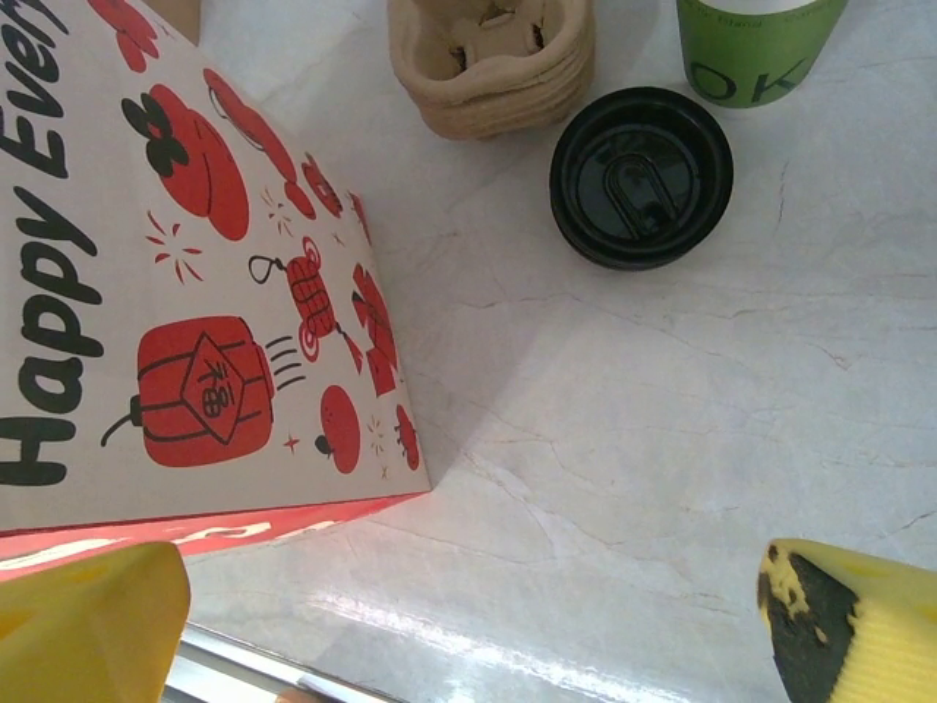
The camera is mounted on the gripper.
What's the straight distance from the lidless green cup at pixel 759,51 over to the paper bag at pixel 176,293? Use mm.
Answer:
266
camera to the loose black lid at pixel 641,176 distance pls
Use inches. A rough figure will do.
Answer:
12
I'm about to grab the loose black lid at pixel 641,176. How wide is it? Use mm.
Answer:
91
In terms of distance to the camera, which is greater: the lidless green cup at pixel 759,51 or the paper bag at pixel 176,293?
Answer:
lidless green cup
